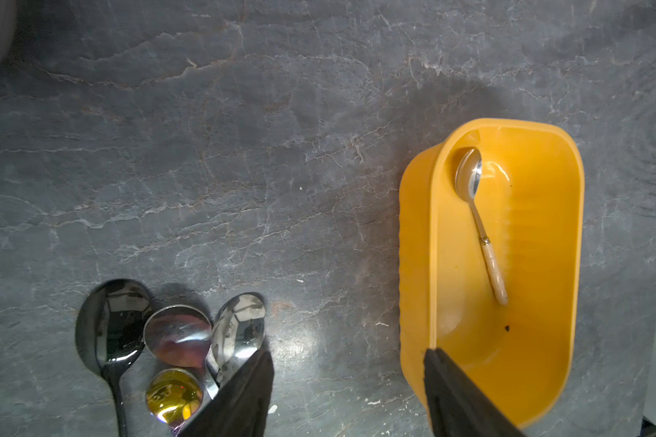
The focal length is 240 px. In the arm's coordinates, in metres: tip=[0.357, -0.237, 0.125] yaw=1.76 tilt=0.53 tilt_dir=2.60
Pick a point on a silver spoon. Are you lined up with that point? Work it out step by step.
Silver spoon: pixel (239, 326)
Spot straight below the gripper: (297, 274)
Gap right in the image ≈ -0.046 m
Gap up in the image ≈ -0.034 m
Image right, in the arm's axes = (cos(yaw), sin(yaw)) = (cos(1.76), sin(1.76)) = (-0.188, 0.982)
Image up, in the arm's axes = (-sin(yaw), cos(yaw)) = (-0.982, -0.188)
Move = gap right × image right + gap up × image up = -0.046 × (-0.188, 0.982) + (-0.034) × (-0.982, -0.188) = (0.042, -0.039) m
Goal = tip + move = (0.357, -0.237) + (0.042, -0.039) = (0.399, -0.276) m
Distance to move = √(0.042² + (-0.039)²) = 0.057 m
Lined up (within 0.02 m)? 0.057 ≥ 0.02, so no
